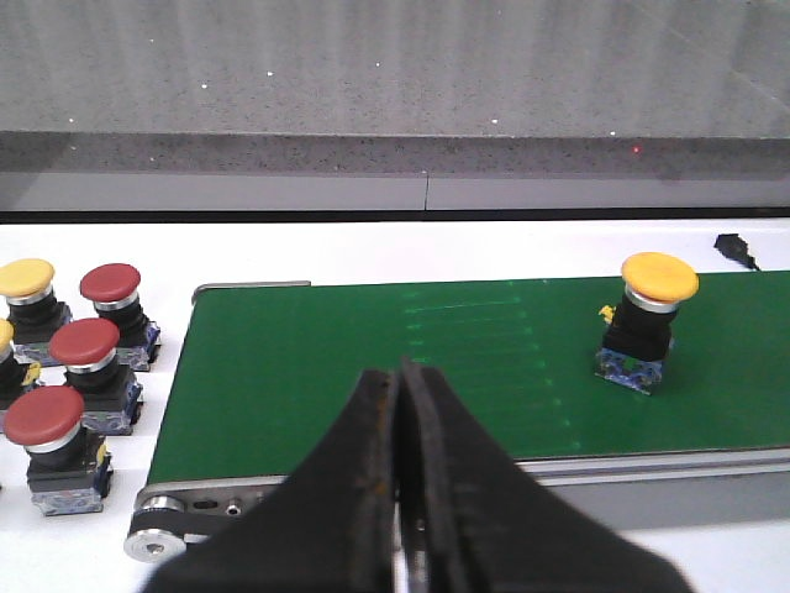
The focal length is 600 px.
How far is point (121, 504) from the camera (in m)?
0.362
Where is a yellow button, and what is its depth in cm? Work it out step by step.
Location: (659, 277)
Endpoints: (623, 277), (698, 277)
Size in the image = 698 - 623 = 75 px
Actual size ≈ 3.9 cm
Distance = focal length * actual size / size in the image = 600 * 3.9 / 75 = 31.2 cm
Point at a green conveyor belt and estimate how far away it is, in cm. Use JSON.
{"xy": [273, 357], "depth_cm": 36.5}
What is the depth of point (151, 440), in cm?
39.8
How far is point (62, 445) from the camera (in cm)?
32.0
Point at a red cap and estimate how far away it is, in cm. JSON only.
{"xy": [42, 416], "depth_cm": 31.7}
